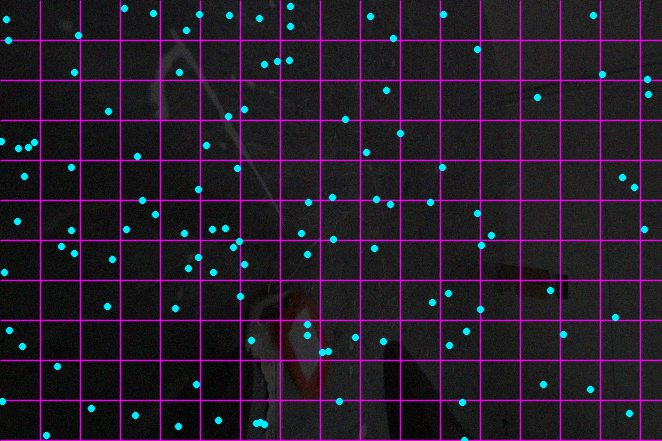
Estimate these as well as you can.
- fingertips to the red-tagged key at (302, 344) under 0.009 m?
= no
